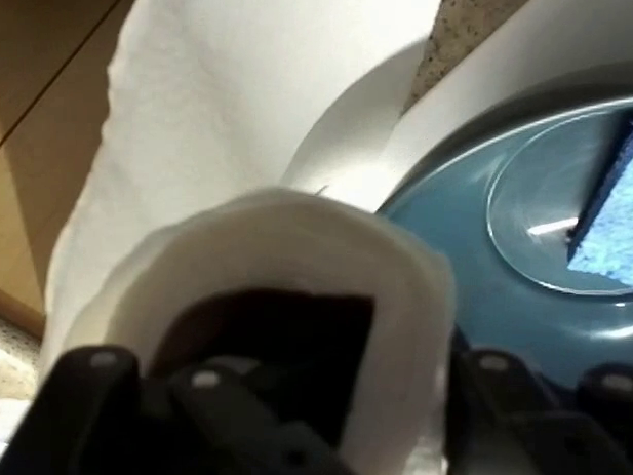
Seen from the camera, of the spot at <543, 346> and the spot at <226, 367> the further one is the spot at <543, 346>.
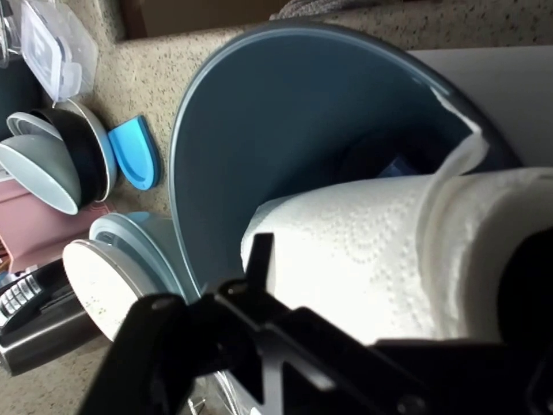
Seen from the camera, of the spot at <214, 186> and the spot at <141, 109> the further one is the spot at <141, 109>.
